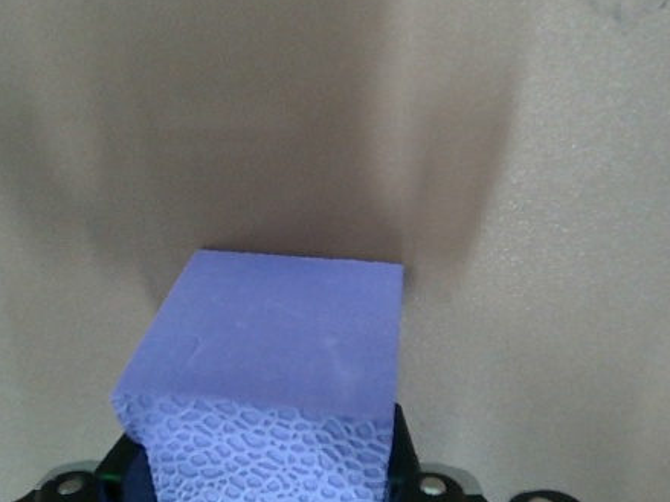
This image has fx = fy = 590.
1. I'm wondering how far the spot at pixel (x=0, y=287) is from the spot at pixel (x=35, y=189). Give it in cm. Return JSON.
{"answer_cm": 4.0}
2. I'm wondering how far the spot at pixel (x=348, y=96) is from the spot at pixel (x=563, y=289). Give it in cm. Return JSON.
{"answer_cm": 7.8}
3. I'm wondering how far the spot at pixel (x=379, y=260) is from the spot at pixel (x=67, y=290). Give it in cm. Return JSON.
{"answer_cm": 9.8}
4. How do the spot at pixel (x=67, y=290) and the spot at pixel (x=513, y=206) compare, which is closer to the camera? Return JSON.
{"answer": "spot at pixel (x=513, y=206)"}
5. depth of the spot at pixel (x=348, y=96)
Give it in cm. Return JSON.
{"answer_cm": 14.5}
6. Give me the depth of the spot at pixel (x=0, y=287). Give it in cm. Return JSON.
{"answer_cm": 18.5}
